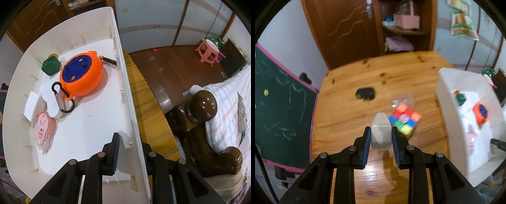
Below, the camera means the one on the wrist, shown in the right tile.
I need the width of the black plug adapter at <365, 93>. Use inches. Digits only. -> 1.6
Find the distance between the pale grey rectangular block at <380, 133> and the camera. Use inches. Digits only. -> 4.7
How far from the camera would you say the multicoloured puzzle cube at <404, 119> is? Use inches. Digits only. -> 7.8
